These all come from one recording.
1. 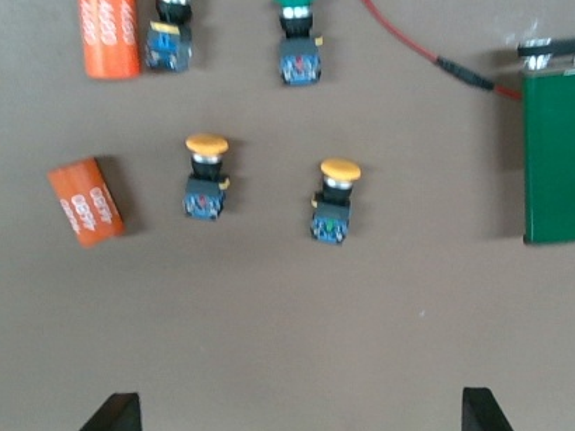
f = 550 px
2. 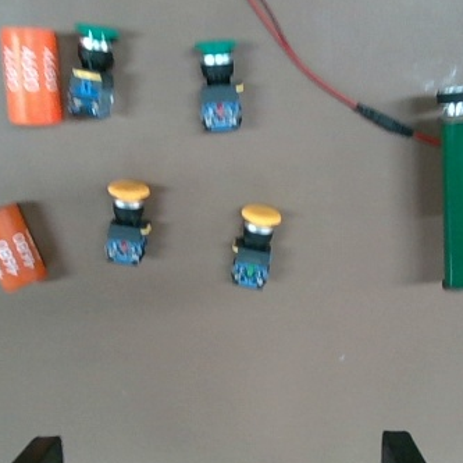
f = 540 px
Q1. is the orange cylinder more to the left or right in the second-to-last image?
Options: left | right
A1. left

